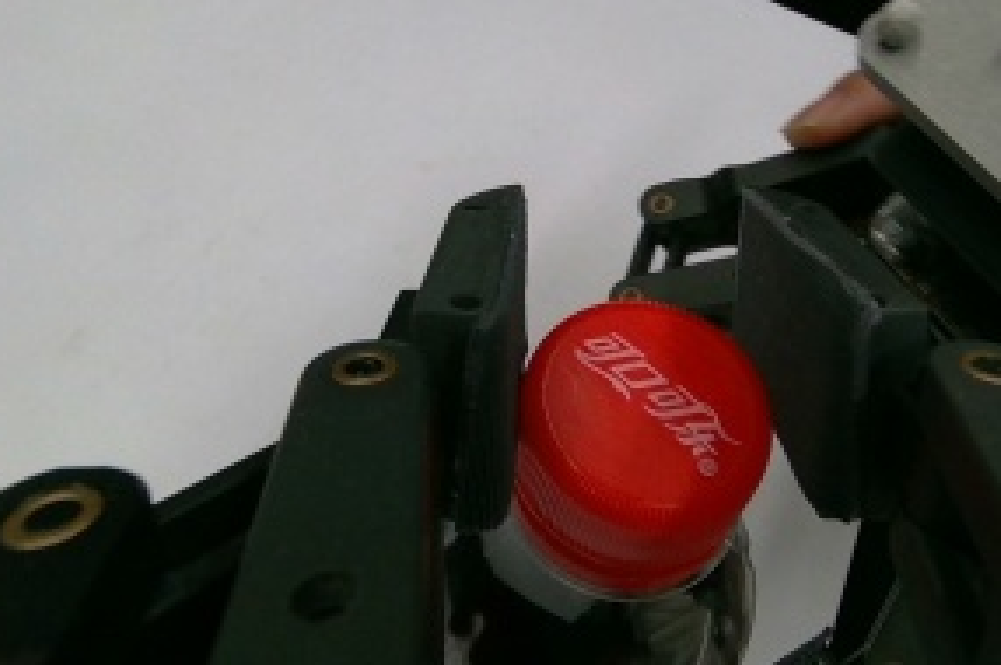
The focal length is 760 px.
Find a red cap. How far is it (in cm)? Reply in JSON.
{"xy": [645, 414], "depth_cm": 9.4}
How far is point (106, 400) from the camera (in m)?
0.256
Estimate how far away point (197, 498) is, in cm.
6.8
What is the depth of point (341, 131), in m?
0.349
